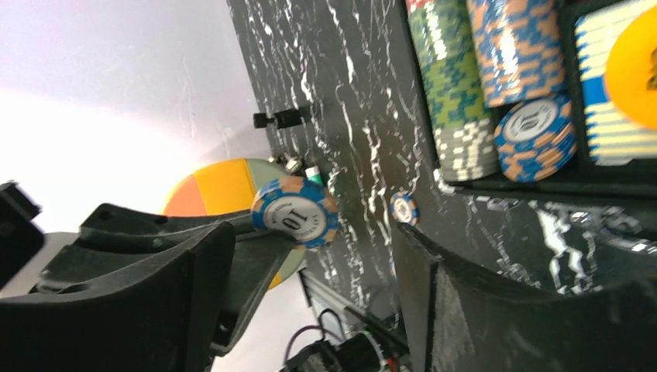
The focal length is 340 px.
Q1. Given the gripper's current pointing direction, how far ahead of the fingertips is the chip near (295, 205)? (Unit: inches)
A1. Approximately 0.2 inches.

